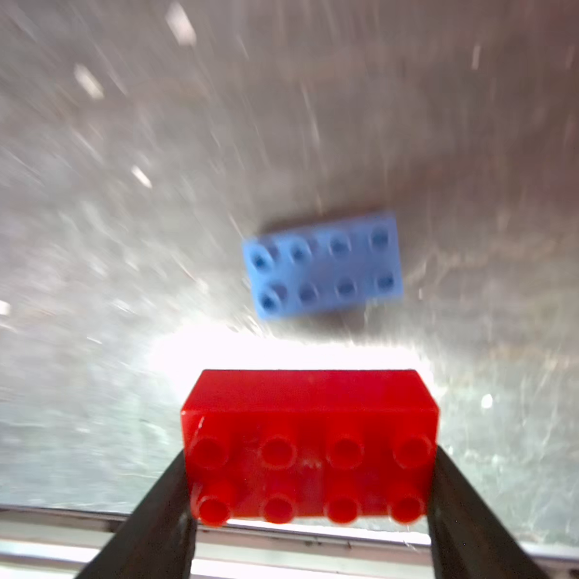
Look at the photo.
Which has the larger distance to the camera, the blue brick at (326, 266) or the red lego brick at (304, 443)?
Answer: The blue brick is further away.
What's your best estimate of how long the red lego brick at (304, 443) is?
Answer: 6.1 centimetres, roughly.
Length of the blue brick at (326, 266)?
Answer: I make the blue brick at (326, 266) about 6.2 centimetres.
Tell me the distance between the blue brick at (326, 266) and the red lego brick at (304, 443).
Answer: It comes to 6.9 centimetres.
